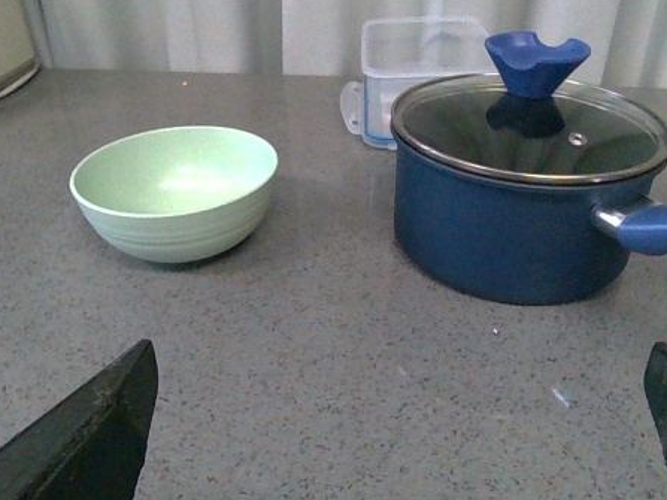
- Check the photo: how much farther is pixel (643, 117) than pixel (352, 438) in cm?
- 8.6 cm farther.
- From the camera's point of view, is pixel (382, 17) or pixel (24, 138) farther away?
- The more distant is pixel (382, 17).
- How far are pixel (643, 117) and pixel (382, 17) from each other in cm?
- approx 42.5 cm
